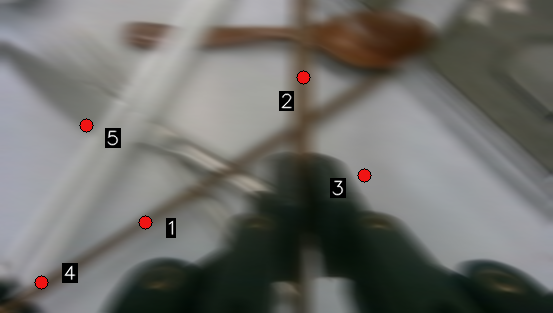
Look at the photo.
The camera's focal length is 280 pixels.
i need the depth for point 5 around 15.7 cm
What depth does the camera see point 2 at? around 8.5 cm
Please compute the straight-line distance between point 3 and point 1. around 12.9 cm
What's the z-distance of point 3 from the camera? around 16.8 cm
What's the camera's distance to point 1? around 15.9 cm
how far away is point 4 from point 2 around 17.7 cm
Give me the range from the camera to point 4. around 15.3 cm
